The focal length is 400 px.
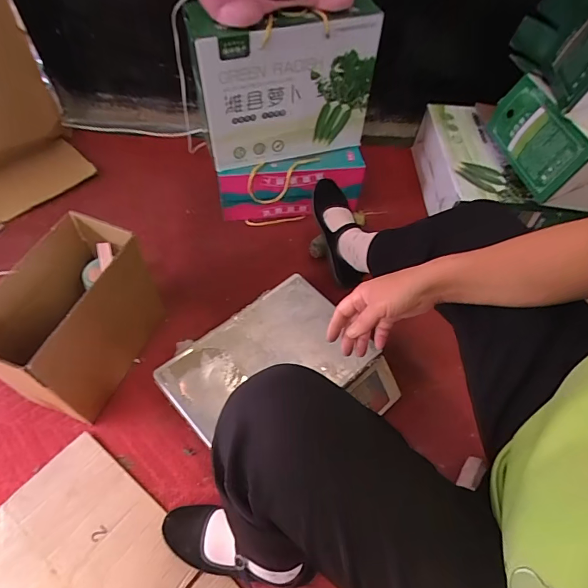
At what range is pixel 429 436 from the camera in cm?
73.1

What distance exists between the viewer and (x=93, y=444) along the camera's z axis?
680 mm

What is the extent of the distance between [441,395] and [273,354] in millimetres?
340

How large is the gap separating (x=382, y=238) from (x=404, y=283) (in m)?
0.322

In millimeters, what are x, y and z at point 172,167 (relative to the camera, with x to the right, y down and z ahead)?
(-312, -321, 1060)

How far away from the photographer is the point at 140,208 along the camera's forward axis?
3.304ft

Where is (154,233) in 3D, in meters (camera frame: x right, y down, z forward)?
(-0.338, -0.144, 0.989)

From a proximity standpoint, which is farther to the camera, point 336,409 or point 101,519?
point 101,519

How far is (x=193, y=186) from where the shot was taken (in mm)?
1052

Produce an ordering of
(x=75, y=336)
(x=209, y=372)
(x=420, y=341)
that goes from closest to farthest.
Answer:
(x=75, y=336) < (x=209, y=372) < (x=420, y=341)

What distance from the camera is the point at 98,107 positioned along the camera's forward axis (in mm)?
1241

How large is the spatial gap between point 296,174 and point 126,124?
614mm

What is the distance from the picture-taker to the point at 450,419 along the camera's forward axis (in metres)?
0.744

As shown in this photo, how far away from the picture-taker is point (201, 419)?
24.44 inches

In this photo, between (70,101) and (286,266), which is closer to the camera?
(286,266)

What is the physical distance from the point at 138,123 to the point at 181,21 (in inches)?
20.55

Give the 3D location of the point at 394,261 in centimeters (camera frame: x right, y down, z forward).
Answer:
(20.0, -6.3, 80.8)

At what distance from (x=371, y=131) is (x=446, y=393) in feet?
2.651

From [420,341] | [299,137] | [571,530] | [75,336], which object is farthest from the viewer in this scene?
[299,137]

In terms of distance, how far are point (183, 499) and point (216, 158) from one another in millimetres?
685

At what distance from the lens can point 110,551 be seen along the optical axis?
585 millimetres

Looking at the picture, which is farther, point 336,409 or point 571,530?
point 336,409

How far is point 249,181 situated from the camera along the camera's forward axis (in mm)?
934
